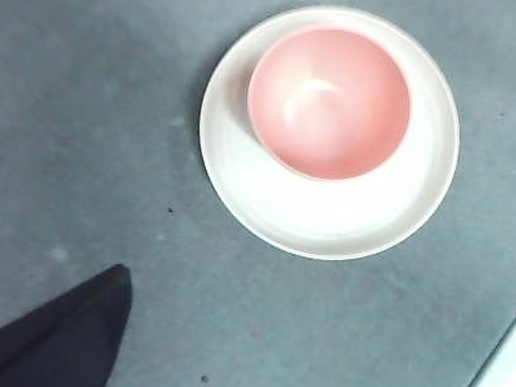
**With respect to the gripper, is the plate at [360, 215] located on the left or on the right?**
right

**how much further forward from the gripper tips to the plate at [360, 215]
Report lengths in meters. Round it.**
approx. 0.29 m

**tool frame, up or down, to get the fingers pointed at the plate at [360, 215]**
down

